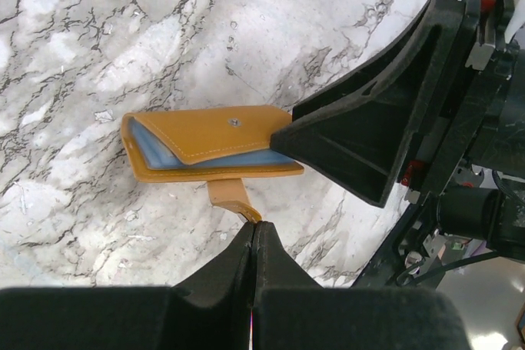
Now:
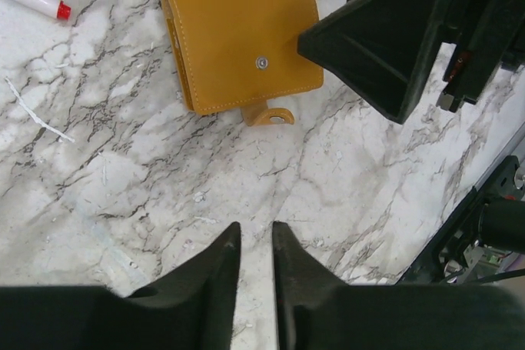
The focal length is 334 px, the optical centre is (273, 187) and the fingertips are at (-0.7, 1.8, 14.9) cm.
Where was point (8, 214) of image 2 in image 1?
out of view
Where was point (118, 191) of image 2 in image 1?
[41, 218]
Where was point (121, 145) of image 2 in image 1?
[39, 172]
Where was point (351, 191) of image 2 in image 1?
[297, 193]
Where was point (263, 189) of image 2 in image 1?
[200, 201]
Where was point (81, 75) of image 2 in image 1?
out of view
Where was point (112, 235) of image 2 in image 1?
[39, 262]
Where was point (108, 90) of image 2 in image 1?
[18, 118]
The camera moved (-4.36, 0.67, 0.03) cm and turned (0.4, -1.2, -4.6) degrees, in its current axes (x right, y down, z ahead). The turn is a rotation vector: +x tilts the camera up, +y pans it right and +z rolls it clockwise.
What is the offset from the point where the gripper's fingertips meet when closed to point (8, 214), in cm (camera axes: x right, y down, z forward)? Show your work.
In image 1: out of view, so can't triangulate
Depth ~ 17.8 cm
Right of the camera ~ -14.3 cm
Down from the camera ~ 1.4 cm
Offset = (right, down, depth) - fingertips = (-14.3, 1.4, 17.8) - (-0.7, 1.8, 14.9) = (-13.6, -0.4, 2.9) cm
Is that point where the fingertips would close? no
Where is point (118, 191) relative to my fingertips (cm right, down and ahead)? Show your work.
In image 1: (41, 218)
Lens distortion: small
Without the rotation = (41, 218) rotated by (-0.4, 1.2, 4.6) degrees = (49, 202)
Shift in x = 49 - 118 = -69 px
Pixels from centre = 49 - 273 = -224 px
Depth = (focal length * move right - pixels from centre * move ahead) / shift = (334 * (-4.36) - (-224) * 0.03) / (-69) = (-1456.24 - (-6.72)) / (-69) = -1449.52 / (-69) = 21.0 cm
Right of the camera = (x - centre x) * depth / focal length = (118 - 273) * 21.0 / 334 = -9.7 cm
Down from the camera = (y - centre y) * depth / focal length = (191 - 187) * 21.0 / 334 = 0.3 cm
Offset = (right, down, depth) - fingertips = (-9.7, 0.3, 21.0) - (-0.7, 1.8, 14.9) = (-9.0, -1.5, 6.1) cm
Is that point where the fingertips would close? no
